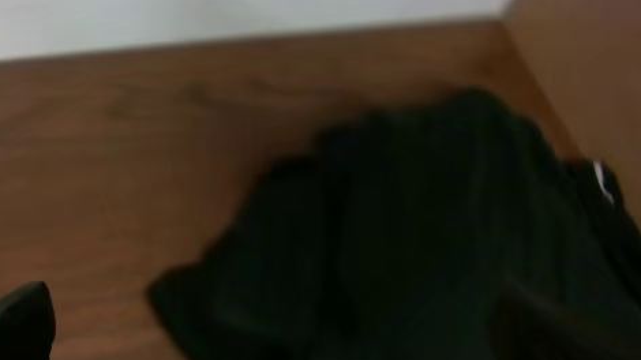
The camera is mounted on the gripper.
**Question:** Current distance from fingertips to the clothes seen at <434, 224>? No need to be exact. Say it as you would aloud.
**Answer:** thirty-five centimetres

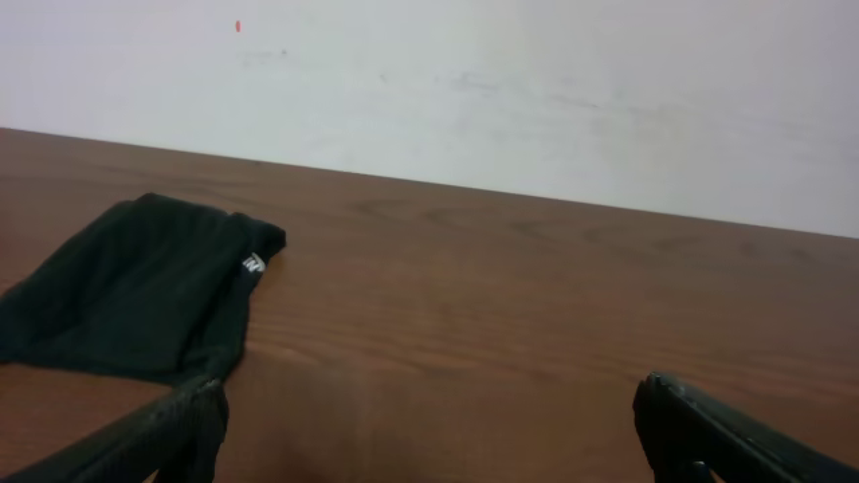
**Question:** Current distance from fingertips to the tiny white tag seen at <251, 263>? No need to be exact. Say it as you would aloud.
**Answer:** thirty-two centimetres

